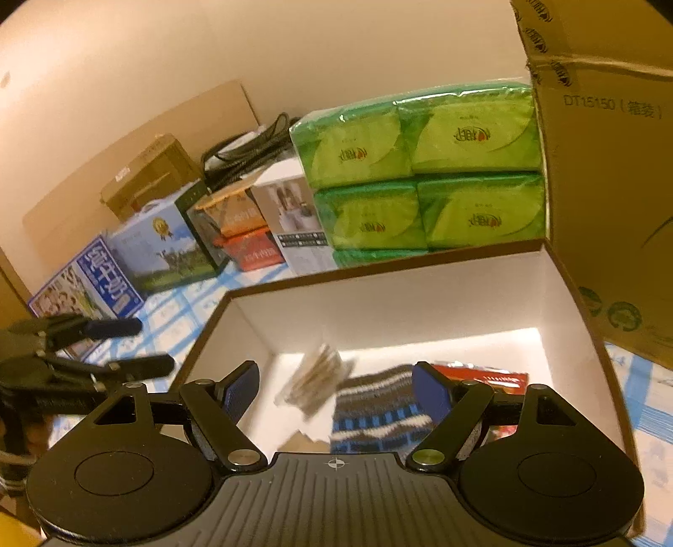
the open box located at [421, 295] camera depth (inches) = 11.8
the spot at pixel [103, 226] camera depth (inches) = 46.1
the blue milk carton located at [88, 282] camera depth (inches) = 24.3
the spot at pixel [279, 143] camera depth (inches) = 44.9
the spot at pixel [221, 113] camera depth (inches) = 54.6
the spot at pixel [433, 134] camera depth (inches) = 10.3
